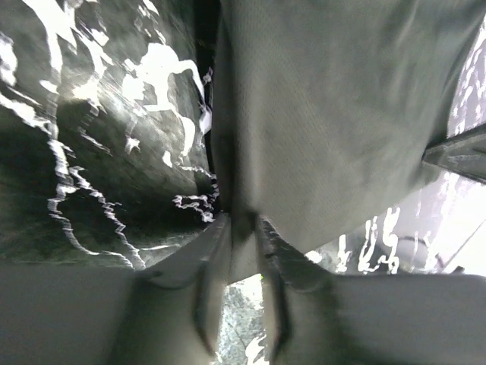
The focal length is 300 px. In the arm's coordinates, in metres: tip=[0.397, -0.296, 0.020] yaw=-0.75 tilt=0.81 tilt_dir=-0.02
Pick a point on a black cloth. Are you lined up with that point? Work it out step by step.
Black cloth: pixel (335, 90)
Where the gripper would land if it went straight down: (232, 218)
Offset right in the image ≈ 0.075 m
Offset up in the image ≈ 0.062 m
Image right, in the arm's axes = (cos(yaw), sin(yaw)) = (cos(-0.75), sin(-0.75)) = (0.732, -0.682)
Image up, in the arm's axes = (-sin(yaw), cos(yaw)) = (0.682, 0.732)
Move = offset right * image right + offset up * image up = 0.075 * (0.732, -0.682) + 0.062 * (0.682, 0.732) = (0.097, -0.006) m
New position = tip + move = (0.397, -0.296) + (0.097, -0.006) = (0.494, -0.302) m
Length of the move = sqrt(0.097^2 + (-0.006)^2) = 0.097 m
Lined up (within 0.02 m)? 0.097 >= 0.02, so no
